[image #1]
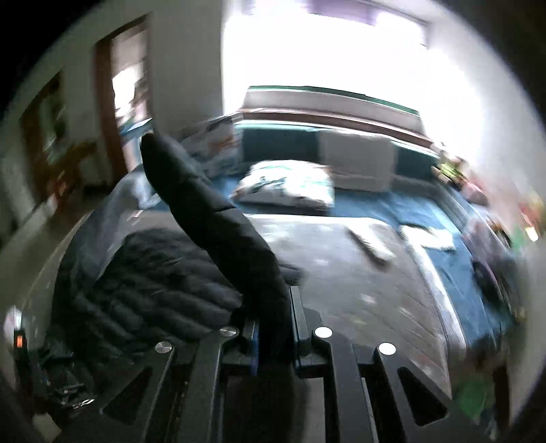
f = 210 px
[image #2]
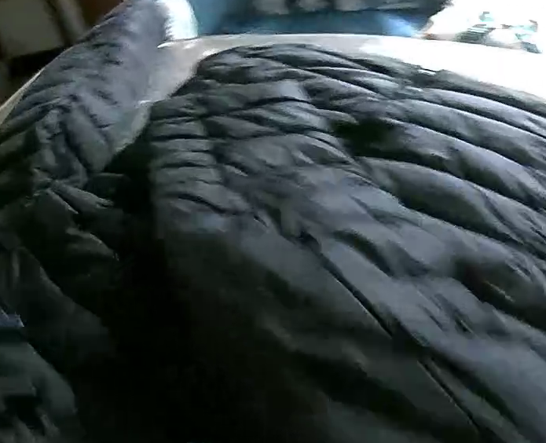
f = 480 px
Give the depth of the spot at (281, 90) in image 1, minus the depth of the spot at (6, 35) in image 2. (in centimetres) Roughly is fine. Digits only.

-81

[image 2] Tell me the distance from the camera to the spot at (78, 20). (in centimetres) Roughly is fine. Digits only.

266

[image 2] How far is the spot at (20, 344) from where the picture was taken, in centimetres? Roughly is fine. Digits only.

24

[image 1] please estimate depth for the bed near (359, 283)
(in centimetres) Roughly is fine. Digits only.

44

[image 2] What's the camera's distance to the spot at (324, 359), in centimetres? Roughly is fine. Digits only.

21

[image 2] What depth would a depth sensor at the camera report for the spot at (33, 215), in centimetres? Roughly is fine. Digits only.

33

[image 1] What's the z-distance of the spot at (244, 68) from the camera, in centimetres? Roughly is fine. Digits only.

191

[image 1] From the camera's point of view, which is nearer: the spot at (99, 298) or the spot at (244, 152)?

spot at (99, 298)

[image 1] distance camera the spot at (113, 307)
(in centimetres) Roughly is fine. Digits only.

32

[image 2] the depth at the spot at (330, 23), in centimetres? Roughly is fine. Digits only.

166

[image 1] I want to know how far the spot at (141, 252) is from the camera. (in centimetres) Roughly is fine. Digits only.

44

